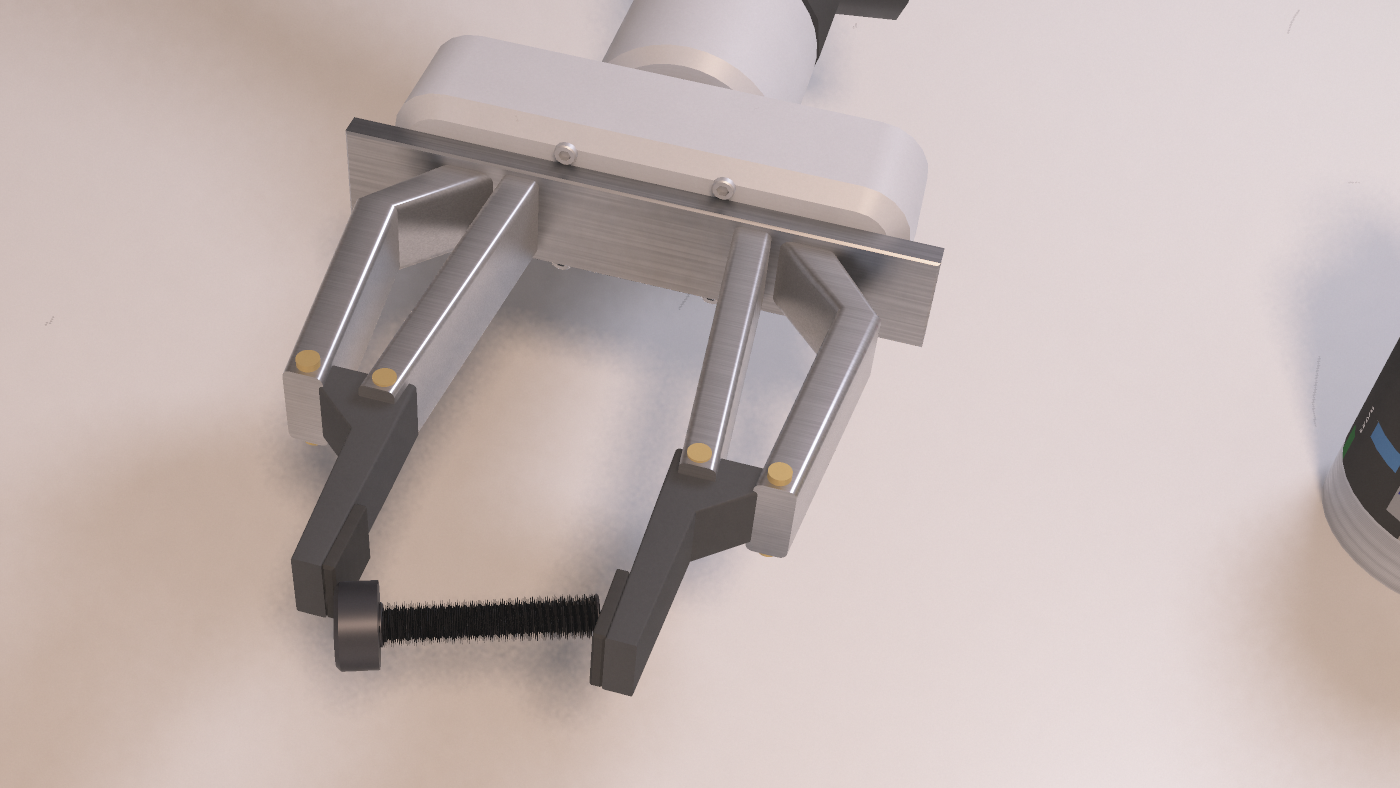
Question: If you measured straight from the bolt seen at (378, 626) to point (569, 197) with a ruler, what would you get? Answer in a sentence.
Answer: They're about 11.4 cm apart.

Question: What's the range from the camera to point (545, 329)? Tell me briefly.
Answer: Looks like 49.9 cm.

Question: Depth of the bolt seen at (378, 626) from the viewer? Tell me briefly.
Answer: Roughly 31.0 cm.

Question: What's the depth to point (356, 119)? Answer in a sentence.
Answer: It's roughly 39.3 cm from the lens.

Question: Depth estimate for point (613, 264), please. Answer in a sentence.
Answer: I'd estimate 39.7 cm.

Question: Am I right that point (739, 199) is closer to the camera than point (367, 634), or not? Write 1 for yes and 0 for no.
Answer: 0

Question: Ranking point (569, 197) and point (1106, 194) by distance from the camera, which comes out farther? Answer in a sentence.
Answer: Point (1106, 194), it's more distant.

